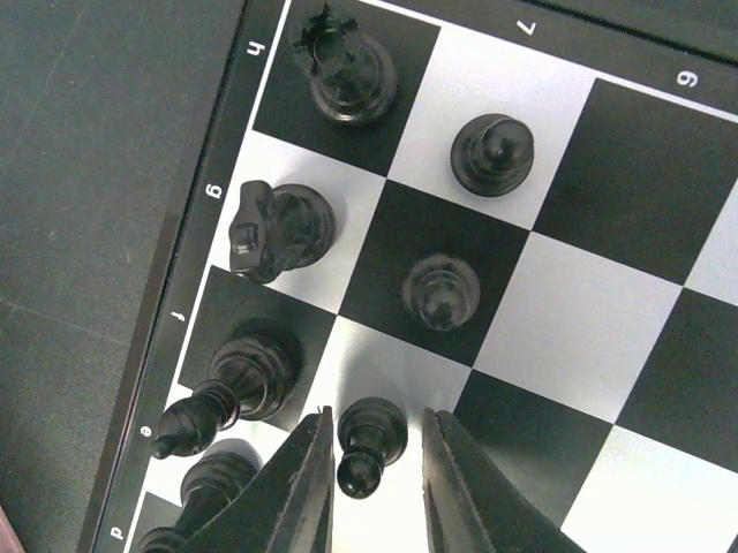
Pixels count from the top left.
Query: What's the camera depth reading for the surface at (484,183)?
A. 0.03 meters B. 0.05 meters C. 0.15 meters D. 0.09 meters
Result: D
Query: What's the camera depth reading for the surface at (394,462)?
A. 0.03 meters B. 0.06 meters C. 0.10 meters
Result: C
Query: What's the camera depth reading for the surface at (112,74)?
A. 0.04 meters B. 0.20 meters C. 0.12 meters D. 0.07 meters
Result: C
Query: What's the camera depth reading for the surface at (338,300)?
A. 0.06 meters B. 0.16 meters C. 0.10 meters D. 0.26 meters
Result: C
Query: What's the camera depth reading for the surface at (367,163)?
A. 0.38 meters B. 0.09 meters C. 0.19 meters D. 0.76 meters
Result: B
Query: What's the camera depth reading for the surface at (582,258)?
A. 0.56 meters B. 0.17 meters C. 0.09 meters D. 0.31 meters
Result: C
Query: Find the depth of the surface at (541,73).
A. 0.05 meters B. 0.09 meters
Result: B
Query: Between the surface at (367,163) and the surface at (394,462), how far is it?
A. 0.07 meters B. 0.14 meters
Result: A
